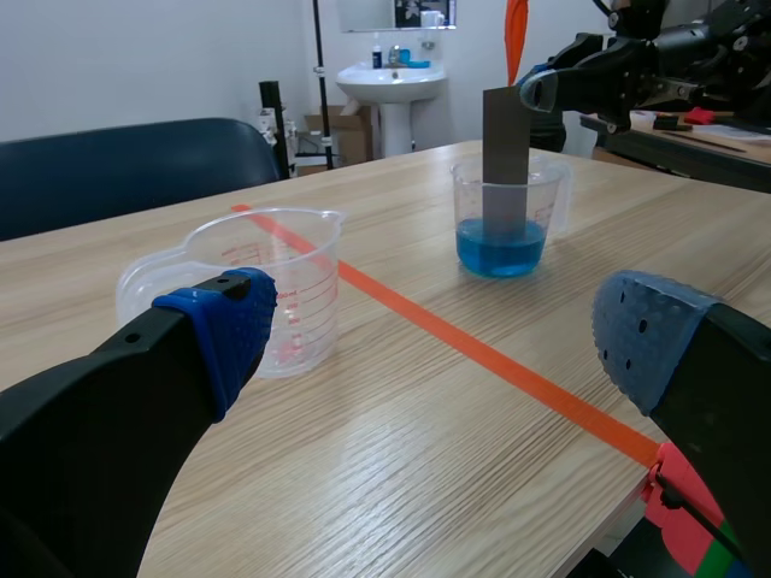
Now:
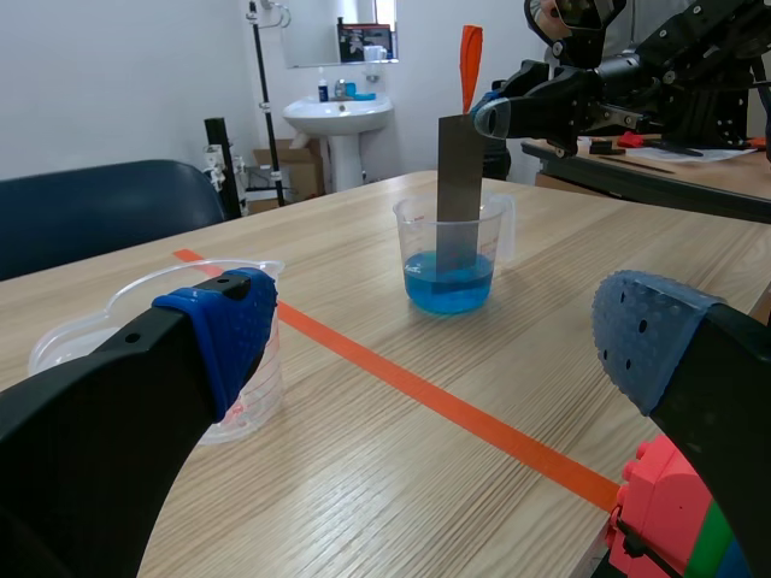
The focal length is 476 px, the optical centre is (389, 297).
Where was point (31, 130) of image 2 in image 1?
[97, 88]
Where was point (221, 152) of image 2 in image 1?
[273, 115]
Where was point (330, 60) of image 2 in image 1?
[386, 25]
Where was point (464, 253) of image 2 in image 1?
[514, 219]
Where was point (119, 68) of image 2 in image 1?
[180, 28]
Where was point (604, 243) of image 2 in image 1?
[661, 219]
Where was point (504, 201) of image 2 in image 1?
[562, 168]
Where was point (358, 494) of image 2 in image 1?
[406, 431]
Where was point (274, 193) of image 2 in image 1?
[323, 159]
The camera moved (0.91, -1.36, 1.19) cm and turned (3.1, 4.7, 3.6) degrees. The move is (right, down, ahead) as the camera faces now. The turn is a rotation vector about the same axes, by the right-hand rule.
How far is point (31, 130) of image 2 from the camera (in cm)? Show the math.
Match in image 1: (97, 88)
Lens distortion: small
Corrected for the turn = (97, 88) rotated by (-3.1, -4.7, -3.6) degrees = (35, 128)
Parallax in x = 35 - 31 = 4 px, too small to triangulate
Depth by eye: about 171.6 cm
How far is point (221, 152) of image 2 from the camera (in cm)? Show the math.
Match in image 1: (273, 115)
Lens distortion: small
Corrected for the turn = (273, 115) rotated by (-3.1, -4.7, -3.6) degrees = (223, 149)
Parallax in y = 149 - 152 = -3 px, too small to triangulate
Depth by eye: about 181.3 cm
